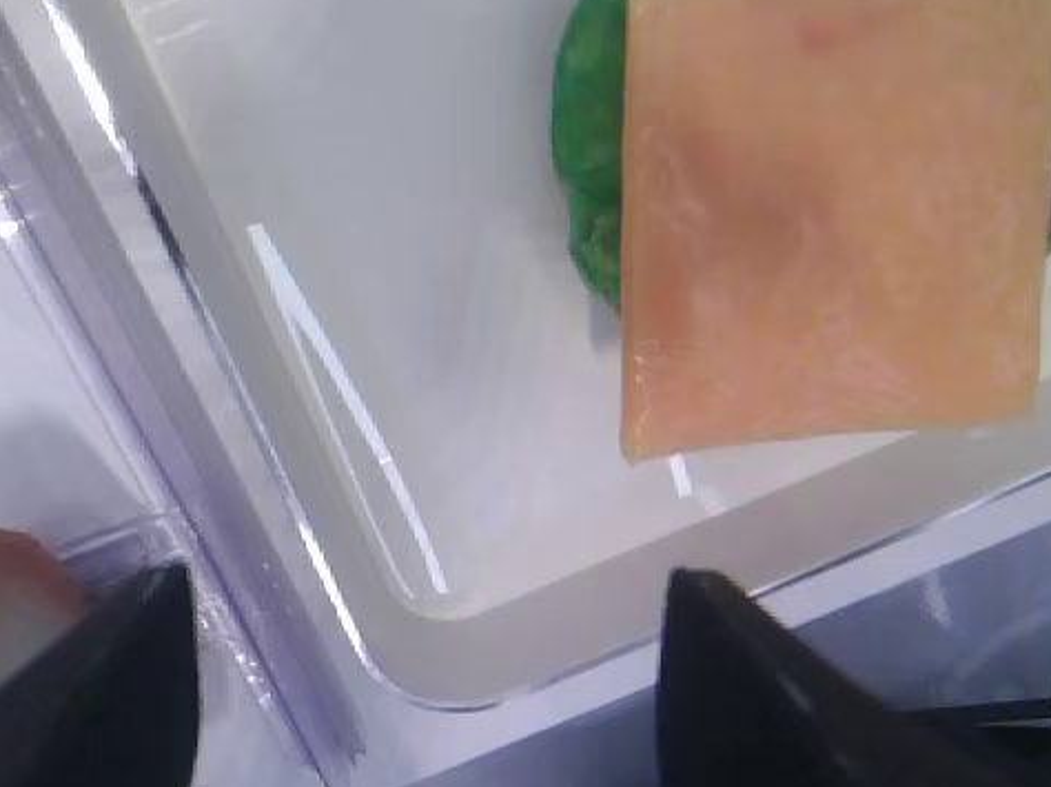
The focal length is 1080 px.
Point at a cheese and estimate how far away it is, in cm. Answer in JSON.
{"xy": [843, 134], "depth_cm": 19.8}
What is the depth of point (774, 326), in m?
0.208
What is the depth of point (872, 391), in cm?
21.3
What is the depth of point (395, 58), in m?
0.230
